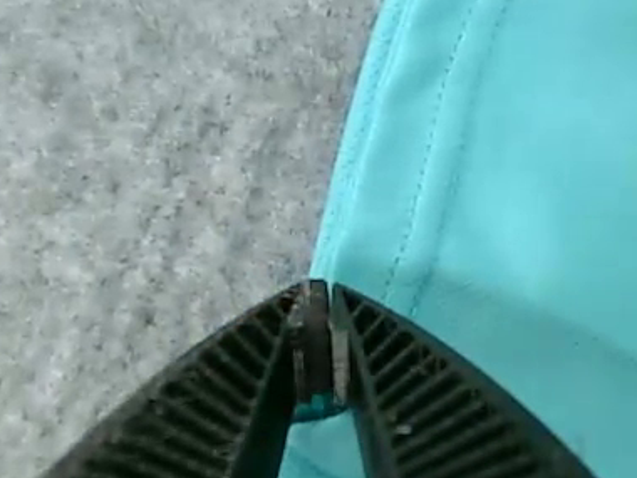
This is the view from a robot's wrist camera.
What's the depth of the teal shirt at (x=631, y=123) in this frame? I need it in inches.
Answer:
5.3 in
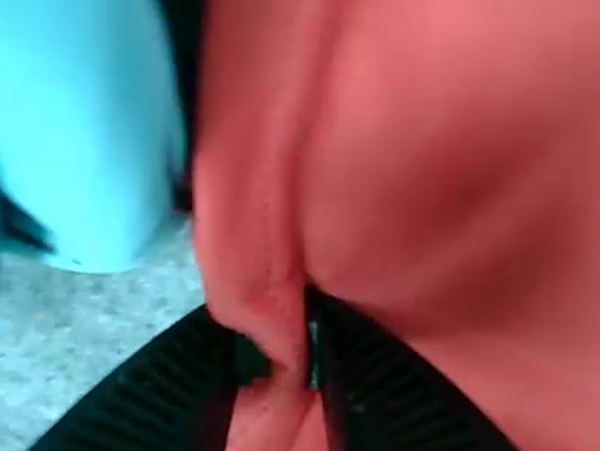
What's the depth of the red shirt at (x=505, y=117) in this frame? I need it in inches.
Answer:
3.9 in
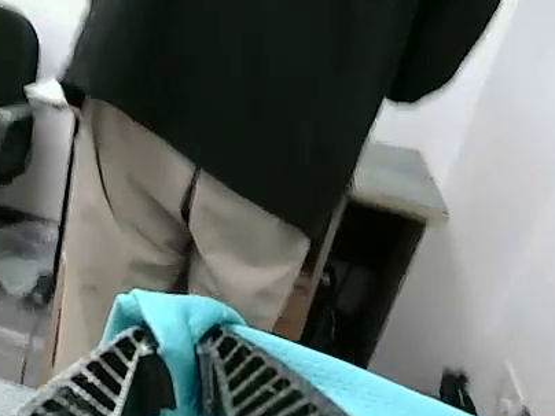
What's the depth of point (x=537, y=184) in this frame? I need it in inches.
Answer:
52.0 in
